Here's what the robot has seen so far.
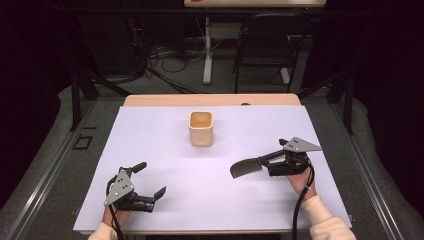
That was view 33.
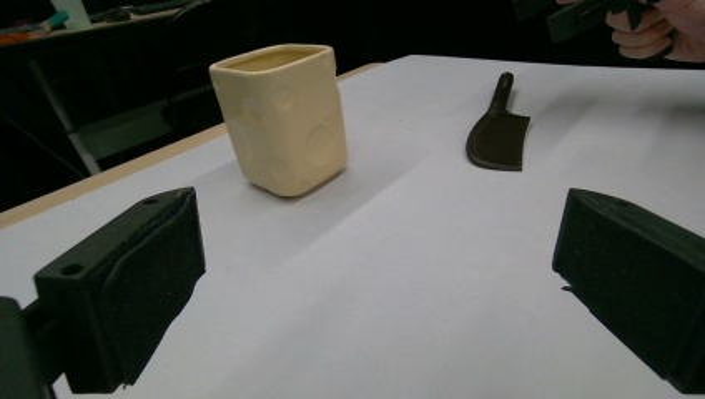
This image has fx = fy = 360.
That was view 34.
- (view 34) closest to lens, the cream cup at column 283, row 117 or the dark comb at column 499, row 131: cream cup
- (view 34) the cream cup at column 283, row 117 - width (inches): 3.9
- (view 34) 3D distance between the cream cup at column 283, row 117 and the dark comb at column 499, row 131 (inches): 8.6
